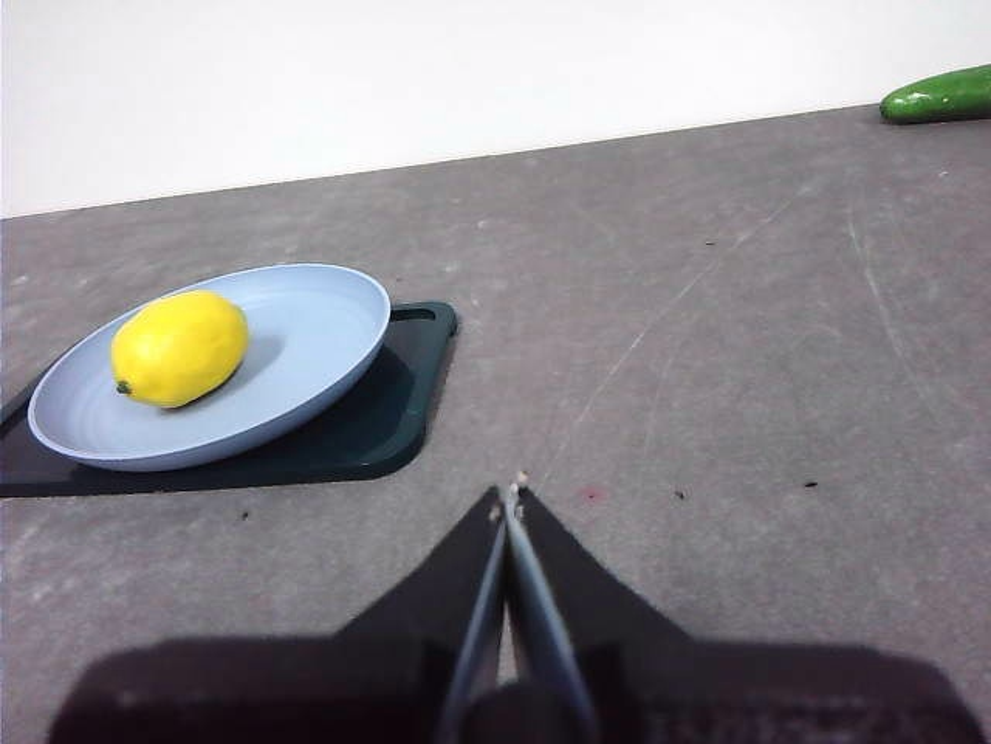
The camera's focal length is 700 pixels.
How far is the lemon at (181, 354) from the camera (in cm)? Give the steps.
Real size ≈ 5.8 cm
Endpoints: (165, 297), (194, 399)
Apparent size = √((194 - 165)² + (399 - 297)²) = 106 px
Depth = focal length × real size / apparent size = 700 × 5.8 / 106 = 38.3 cm
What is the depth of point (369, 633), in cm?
7.9
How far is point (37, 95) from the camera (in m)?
0.738
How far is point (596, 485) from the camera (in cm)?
30.1
